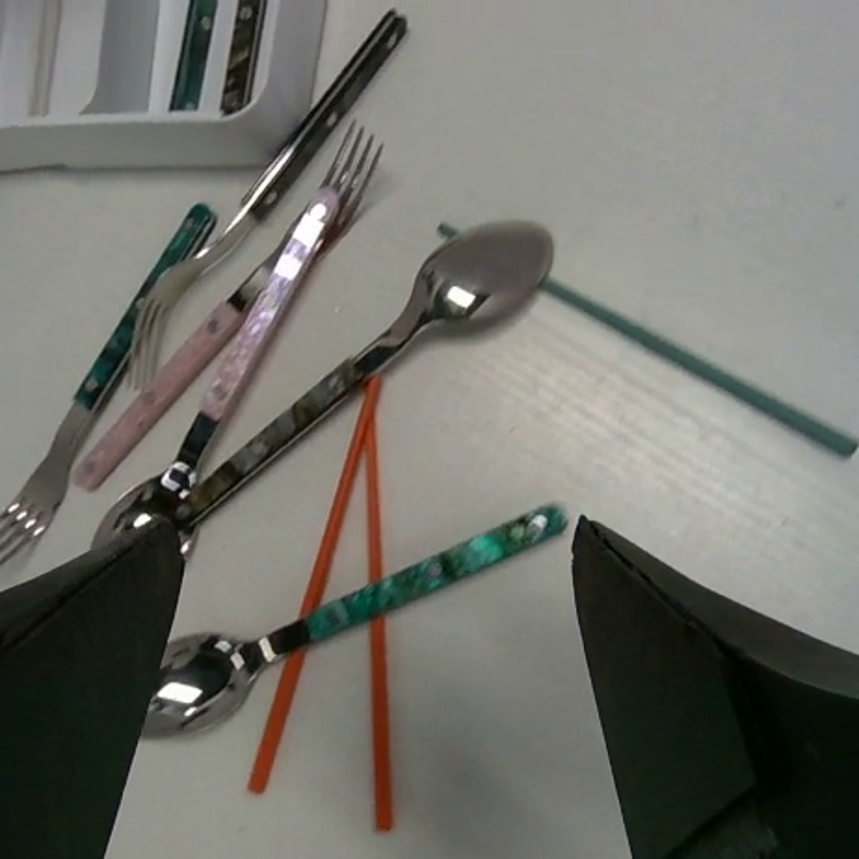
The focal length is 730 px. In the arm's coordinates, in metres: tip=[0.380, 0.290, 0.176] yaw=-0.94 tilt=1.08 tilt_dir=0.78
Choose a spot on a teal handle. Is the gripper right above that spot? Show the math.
Teal handle: at (506, 540)
Going straight down, the gripper lands at: (493, 562)
Offset right in the image ≈ 0.005 m
Offset up in the image ≈ 0.009 m
Image right, in the arm's axes = (cos(yaw), sin(yaw)) = (cos(-0.94), sin(-0.94)) = (0.590, -0.808)
Image up, in the arm's axes = (-sin(yaw), cos(yaw)) = (0.808, 0.590)
Move = offset right × image right + offset up × image up = 0.005 × (0.590, -0.808) + 0.009 × (0.808, 0.590) = (0.010, 0.001) m
Goal = tip + move = (0.380, 0.290) + (0.010, 0.001) = (0.390, 0.291) m
Distance to move = √(0.010² + 0.001²) = 0.010 m
Lined up (within 0.02 m)? 0.010 < 0.02, so yes
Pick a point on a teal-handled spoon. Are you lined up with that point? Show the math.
Teal-handled spoon: at (209, 668)
Going straight down, the gripper lands at: (493, 562)
Offset right in the image ≈ -0.122 m
Offset up in the image ≈ -0.045 m
Image right, in the arm's axes = (cos(yaw), sin(yaw)) = (cos(-0.94), sin(-0.94)) = (0.590, -0.808)
Image up, in the arm's axes = (-sin(yaw), cos(yaw)) = (0.808, 0.590)
Move = offset right × image right + offset up × image up = -0.122 × (0.590, -0.808) + (-0.045) × (0.808, 0.590) = (-0.108, 0.072) m
Goal = tip + move = (0.380, 0.290) + (-0.108, 0.072) = (0.272, 0.362) m
Distance to move = √((-0.108)² + 0.072²) = 0.130 m
Lined up (within 0.02 m)? 0.130 ≥ 0.02, so no
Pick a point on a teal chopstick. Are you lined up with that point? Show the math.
Teal chopstick: at (750, 395)
Going straight down, the gripper lands at: (493, 562)
Offset right in the image ≈ 0.100 m
Offset up in the image ≈ 0.063 m
Image right, in the arm's axes = (cos(yaw), sin(yaw)) = (cos(-0.94), sin(-0.94)) = (0.590, -0.808)
Image up, in the arm's axes = (-sin(yaw), cos(yaw)) = (0.808, 0.590)
Move = offset right × image right + offset up × image up = 0.100 × (0.590, -0.808) + 0.063 × (0.808, 0.590) = (0.110, -0.044) m
Goal = tip + move = (0.380, 0.290) + (0.110, -0.044) = (0.490, 0.246) m
Distance to move = √(0.110² + (-0.044)²) = 0.118 m
Lined up (within 0.02 m)? 0.118 ≥ 0.02, so no
